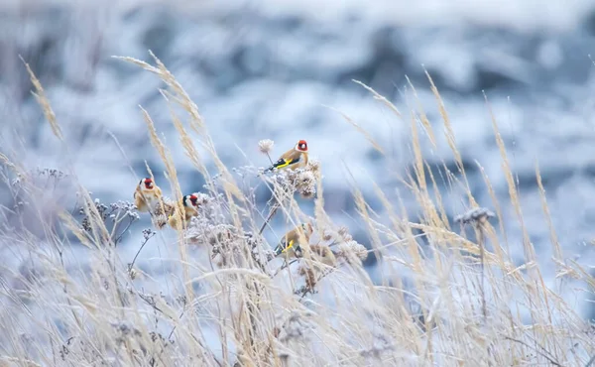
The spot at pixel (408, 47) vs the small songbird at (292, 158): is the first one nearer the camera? No.
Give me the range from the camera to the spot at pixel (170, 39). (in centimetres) About 285.9 centimetres.
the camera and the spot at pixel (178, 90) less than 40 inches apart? No.
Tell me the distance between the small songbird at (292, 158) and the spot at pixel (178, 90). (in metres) I'd say 0.678 metres.
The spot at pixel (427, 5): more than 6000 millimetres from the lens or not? No.
